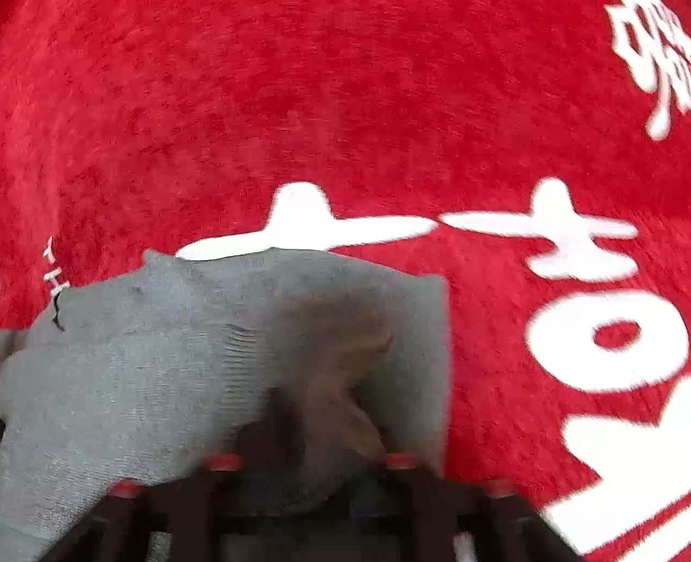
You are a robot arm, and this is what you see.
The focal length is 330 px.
<question>Less than 20 inches between the lens and pixel (262, 121)? Return a boolean.</question>
<answer>true</answer>
<question>Give the depth of pixel (247, 512) relative to the camera.</question>
<answer>approximately 2.5 inches</answer>
<question>How far away does pixel (515, 196) sit from the point where this was shot?</question>
<answer>approximately 8.7 inches</answer>
<question>If you stretched a string from pixel (515, 196) straight to pixel (541, 119), how long would it be?</question>
<answer>approximately 2.5 inches</answer>
<question>Tell me the distance between the camera and pixel (432, 453).</question>
<answer>approximately 4.2 inches</answer>
<question>Tell me the distance between the camera and pixel (230, 310).</question>
<answer>approximately 6.5 inches</answer>
<question>How far from pixel (112, 439) is pixel (262, 121)?</question>
<answer>approximately 7.6 inches</answer>
<question>Distance, pixel (247, 512) to pixel (432, 453)?</question>
<answer>approximately 2.8 inches</answer>
